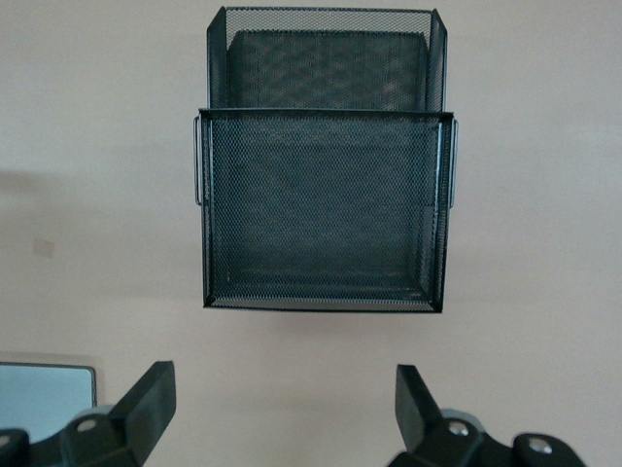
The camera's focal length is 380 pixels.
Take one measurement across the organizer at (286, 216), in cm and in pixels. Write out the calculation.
Real size ≈ 26.0 cm
Edges: (196, 157), (453, 162)
Size in pixels = √((453 − 196)² + (162 − 157)²) = 257 px
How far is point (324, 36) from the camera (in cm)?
49.8
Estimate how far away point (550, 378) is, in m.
0.546
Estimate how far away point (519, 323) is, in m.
0.538
